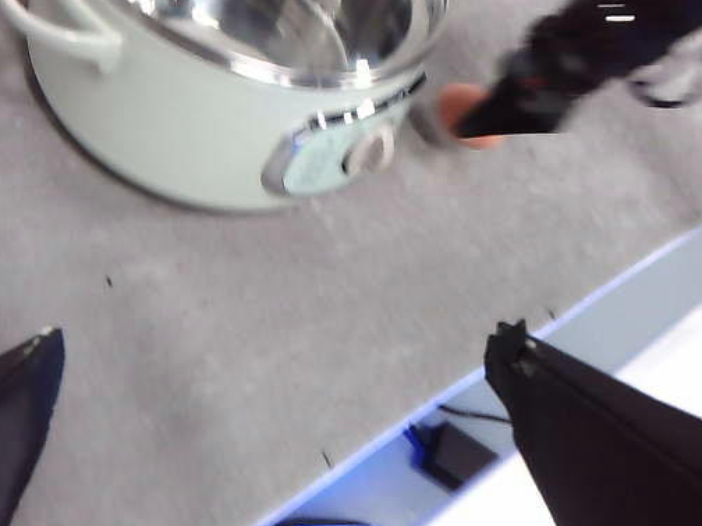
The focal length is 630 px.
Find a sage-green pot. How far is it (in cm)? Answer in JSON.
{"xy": [156, 121], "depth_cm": 33.1}
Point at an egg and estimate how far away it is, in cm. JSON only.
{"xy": [463, 110], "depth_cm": 48.9}
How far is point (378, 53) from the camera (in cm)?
40.4
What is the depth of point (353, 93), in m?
0.329
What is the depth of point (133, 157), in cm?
36.0
